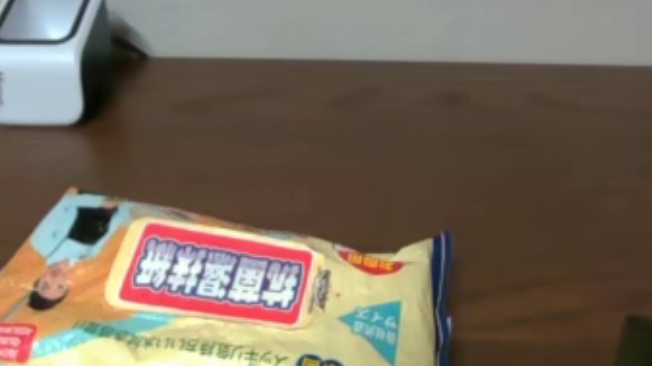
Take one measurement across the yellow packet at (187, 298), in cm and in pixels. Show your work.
True span ≈ 20.1 cm
Edges: (14, 254), (447, 364)
Span in the image = √((447 - 14)² + (364 - 254)²) = 447 px
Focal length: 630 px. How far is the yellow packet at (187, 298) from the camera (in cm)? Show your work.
Distance from the camera = focal length · true span / span in the image = 630 · 20.1 / 447 = 28.3 cm
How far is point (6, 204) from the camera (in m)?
0.41
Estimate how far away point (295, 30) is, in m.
0.59
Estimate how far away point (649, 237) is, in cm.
36.4
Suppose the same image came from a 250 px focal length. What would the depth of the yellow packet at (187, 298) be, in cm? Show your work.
Distance from the camera = focal length · true span / span in the image = 250 · 20.1 / 447 = 11.2 cm
